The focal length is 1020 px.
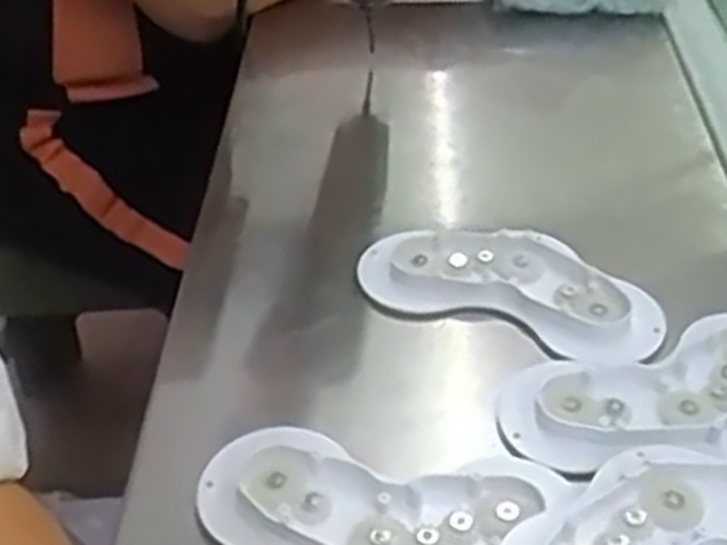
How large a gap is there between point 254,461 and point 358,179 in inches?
8.30

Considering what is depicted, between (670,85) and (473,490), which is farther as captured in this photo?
(670,85)

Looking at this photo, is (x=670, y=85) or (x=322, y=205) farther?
(x=670, y=85)

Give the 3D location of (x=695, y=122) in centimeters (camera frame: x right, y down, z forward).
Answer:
(20.4, -9.2, 61.8)

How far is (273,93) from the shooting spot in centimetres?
69.0

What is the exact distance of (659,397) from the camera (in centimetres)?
43.7

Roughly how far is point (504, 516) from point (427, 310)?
0.13 metres

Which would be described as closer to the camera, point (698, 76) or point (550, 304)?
point (550, 304)

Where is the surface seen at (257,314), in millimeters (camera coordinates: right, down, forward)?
(-51, 21, 501)

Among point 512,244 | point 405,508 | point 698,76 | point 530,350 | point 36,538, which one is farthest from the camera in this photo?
point 698,76

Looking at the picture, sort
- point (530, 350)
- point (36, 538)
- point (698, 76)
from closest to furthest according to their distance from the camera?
point (36, 538) → point (530, 350) → point (698, 76)

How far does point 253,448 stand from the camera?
1.370 ft

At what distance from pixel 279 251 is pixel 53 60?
389 millimetres

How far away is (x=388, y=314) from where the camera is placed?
1.621 ft

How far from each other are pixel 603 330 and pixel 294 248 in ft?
0.54

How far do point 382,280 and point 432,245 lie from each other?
0.03 m

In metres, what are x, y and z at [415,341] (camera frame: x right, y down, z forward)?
(0.024, 0.032, 0.481)

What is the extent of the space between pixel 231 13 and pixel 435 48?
5.60 inches

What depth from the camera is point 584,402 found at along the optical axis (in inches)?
17.15

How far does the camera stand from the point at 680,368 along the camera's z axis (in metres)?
0.45

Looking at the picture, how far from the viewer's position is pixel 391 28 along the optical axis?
735mm

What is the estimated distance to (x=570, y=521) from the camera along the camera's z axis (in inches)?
14.79

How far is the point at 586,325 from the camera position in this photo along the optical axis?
0.47 m
